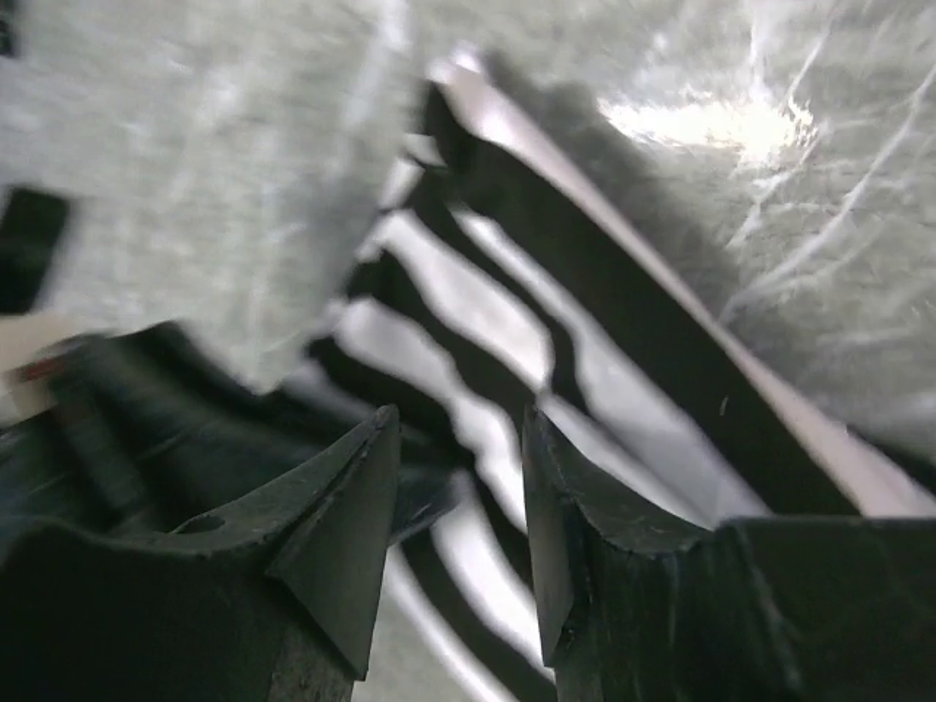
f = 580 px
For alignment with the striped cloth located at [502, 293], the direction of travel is right.
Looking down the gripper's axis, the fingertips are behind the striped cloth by 4.4 centimetres.
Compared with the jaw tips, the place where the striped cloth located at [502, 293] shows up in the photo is higher.
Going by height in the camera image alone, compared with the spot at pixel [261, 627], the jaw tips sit higher.
